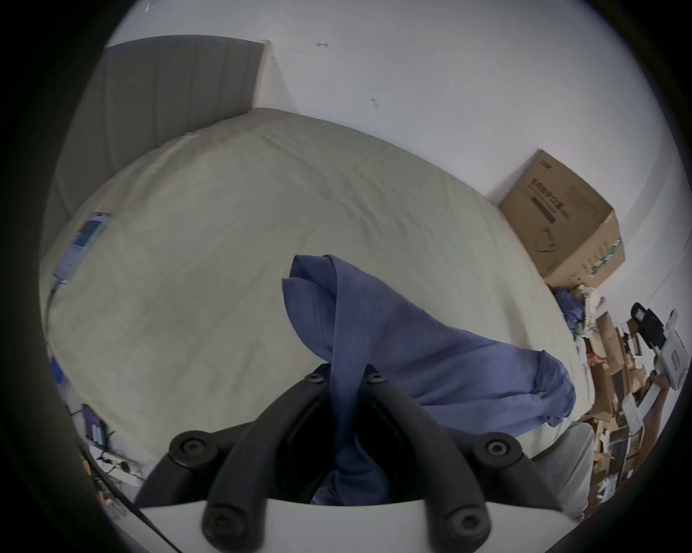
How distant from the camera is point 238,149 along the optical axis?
39.7cm

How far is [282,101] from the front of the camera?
2.439 ft

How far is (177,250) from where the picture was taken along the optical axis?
20.6cm

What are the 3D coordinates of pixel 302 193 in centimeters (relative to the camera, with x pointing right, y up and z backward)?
(-8.1, 15.5, -35.2)

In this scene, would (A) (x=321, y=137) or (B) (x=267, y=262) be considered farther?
(A) (x=321, y=137)

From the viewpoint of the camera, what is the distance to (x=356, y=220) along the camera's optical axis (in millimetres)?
353

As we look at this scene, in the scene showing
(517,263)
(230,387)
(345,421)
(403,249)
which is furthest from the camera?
(517,263)

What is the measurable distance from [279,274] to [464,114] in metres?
1.12

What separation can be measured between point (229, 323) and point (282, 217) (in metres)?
0.18

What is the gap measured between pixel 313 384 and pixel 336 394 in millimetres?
13

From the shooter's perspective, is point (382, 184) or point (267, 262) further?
point (382, 184)

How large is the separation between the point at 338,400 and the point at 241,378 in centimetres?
12.4

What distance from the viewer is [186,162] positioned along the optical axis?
31.3 centimetres

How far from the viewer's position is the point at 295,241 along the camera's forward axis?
0.28m

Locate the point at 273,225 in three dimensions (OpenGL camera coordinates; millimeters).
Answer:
(-108, 77, -283)

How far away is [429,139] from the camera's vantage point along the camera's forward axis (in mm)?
830

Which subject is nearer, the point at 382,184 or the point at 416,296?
the point at 416,296

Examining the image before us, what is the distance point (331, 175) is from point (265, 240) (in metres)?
0.26

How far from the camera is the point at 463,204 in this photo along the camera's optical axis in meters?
0.66

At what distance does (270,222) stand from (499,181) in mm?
1288

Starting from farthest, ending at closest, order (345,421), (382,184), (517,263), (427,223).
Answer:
1. (517,263)
2. (382,184)
3. (427,223)
4. (345,421)

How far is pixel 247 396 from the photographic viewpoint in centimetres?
15.1

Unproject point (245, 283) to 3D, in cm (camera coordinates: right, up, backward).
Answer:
(-11.6, -0.7, -21.7)
